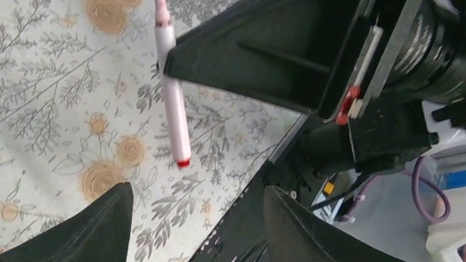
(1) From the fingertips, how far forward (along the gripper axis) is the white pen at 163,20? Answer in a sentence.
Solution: In the pointing direction, the distance still to close between the jaws and the white pen at 163,20 is 0.066 m.
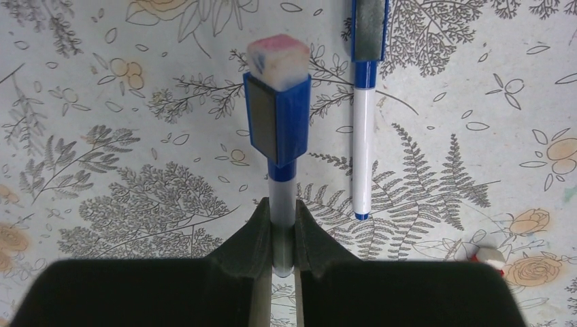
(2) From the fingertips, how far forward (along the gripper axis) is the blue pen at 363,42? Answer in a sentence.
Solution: In the pointing direction, the distance still to close between the jaws and the blue pen at 363,42 is 0.027 m.
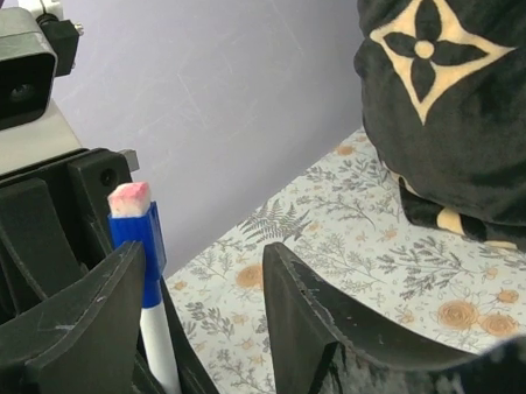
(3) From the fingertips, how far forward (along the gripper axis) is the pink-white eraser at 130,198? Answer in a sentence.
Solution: In the pointing direction, the distance still to close between the jaws and the pink-white eraser at 130,198 is 0.011 m.
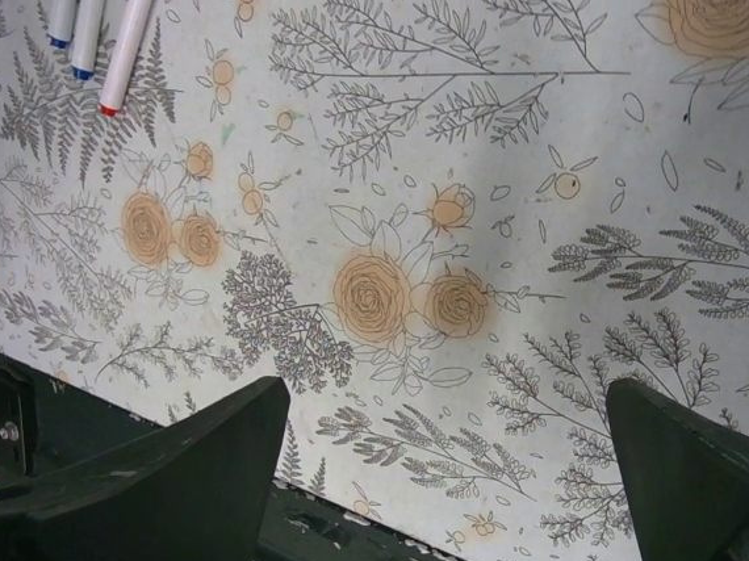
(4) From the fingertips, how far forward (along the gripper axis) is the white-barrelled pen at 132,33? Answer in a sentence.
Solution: In the pointing direction, the distance still to close between the jaws and the white-barrelled pen at 132,33 is 0.207 m.
